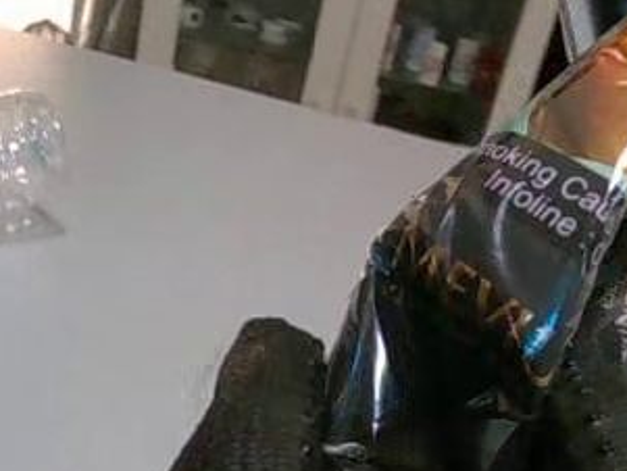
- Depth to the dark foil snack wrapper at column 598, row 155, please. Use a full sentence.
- The dark foil snack wrapper at column 598, row 155 appears at a camera distance of 3.0 in.
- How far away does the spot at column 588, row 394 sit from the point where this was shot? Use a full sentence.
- In camera coordinates, the spot at column 588, row 394 has a depth of 2.9 in.
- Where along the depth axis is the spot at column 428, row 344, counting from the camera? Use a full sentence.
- The spot at column 428, row 344 lies at roughly 3.0 in from the camera.
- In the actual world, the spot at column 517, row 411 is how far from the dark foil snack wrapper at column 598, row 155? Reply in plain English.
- Straight-line distance, the spot at column 517, row 411 to the dark foil snack wrapper at column 598, row 155: 1.0 in.
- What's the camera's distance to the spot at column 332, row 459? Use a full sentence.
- The spot at column 332, row 459 has a depth from the camera of 3.0 in.
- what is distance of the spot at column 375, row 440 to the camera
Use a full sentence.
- From the lens, the spot at column 375, row 440 is about 3.0 in away.
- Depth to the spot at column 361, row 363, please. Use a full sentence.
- The image puts the spot at column 361, row 363 at a depth of 3.1 in.
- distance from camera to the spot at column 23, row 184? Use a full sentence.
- The image puts the spot at column 23, row 184 at a depth of 14.3 in.
